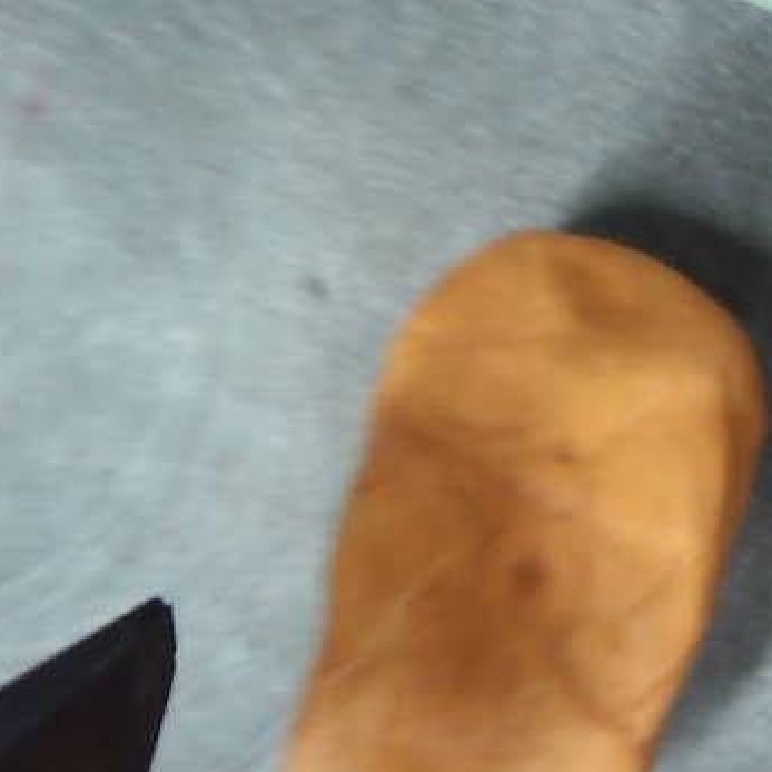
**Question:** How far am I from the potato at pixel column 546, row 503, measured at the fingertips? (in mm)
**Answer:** 20 mm.

